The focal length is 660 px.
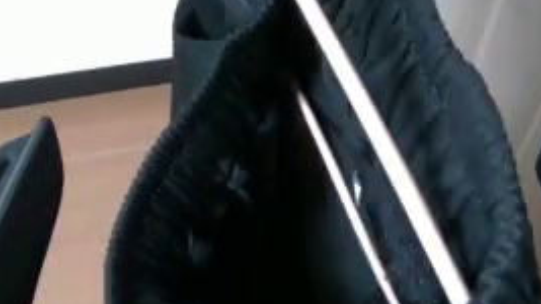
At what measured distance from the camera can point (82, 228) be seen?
4.901 feet

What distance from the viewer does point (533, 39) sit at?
2.863ft

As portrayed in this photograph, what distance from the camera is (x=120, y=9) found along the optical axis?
172.7 cm

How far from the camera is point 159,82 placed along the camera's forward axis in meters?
1.896

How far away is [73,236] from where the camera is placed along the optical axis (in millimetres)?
1475

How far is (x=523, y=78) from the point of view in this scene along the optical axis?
0.907 meters

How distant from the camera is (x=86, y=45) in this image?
175.6 cm

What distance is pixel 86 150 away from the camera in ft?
5.504

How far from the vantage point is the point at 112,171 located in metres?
1.636
